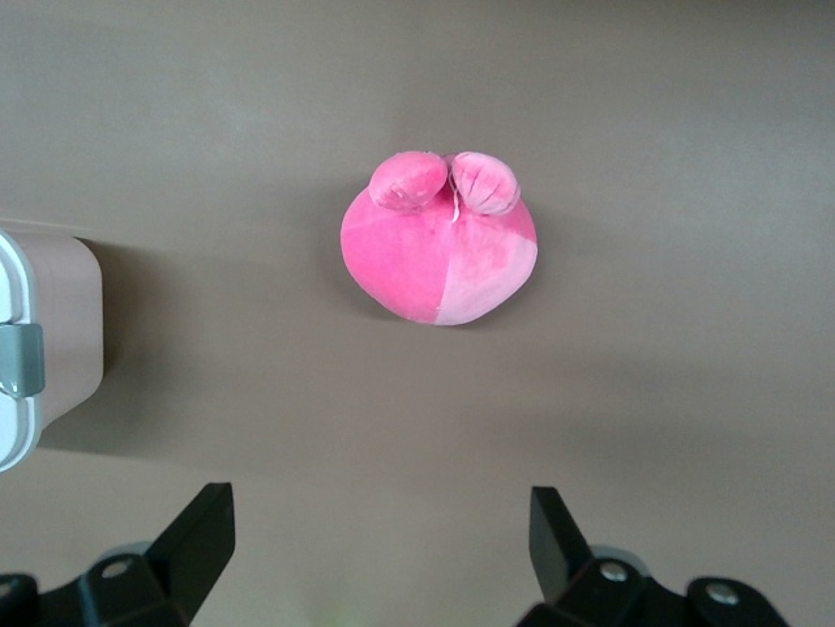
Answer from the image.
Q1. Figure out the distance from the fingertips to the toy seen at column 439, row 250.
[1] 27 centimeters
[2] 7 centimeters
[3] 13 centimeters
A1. 1

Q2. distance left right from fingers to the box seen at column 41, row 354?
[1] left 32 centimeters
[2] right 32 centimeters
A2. 1

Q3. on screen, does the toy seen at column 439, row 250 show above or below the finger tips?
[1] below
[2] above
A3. 2

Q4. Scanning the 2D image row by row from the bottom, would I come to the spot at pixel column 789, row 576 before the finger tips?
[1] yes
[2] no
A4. 1

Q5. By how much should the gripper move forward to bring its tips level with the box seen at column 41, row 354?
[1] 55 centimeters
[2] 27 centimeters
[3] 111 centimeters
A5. 2

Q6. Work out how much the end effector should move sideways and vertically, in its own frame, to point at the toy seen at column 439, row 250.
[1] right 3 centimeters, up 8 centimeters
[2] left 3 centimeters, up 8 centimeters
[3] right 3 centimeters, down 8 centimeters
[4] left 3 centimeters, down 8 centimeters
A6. 1

